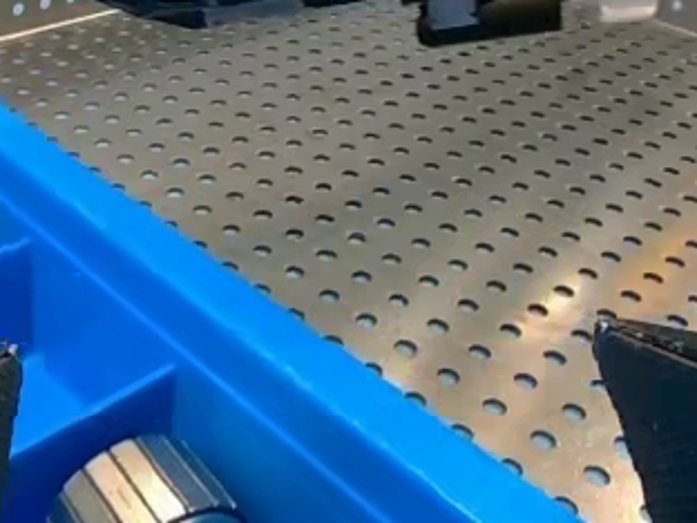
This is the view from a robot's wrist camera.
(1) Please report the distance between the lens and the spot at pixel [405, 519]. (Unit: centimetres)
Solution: 13.9
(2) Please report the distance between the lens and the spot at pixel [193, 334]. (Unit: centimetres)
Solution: 16.4
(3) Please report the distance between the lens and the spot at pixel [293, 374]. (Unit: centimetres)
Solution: 14.9
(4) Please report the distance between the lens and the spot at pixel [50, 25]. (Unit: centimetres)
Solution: 40.4
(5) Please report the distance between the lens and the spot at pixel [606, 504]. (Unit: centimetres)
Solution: 21.8
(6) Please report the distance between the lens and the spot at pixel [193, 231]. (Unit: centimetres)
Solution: 27.8
